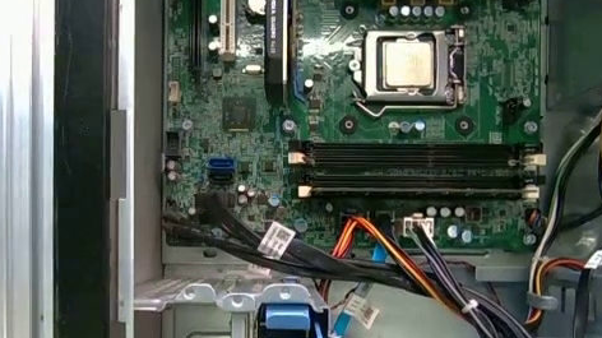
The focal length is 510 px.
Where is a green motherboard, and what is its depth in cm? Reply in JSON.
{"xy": [394, 111], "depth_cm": 32.7}
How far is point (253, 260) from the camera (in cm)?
27.4
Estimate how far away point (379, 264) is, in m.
0.28
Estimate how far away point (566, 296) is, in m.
0.29
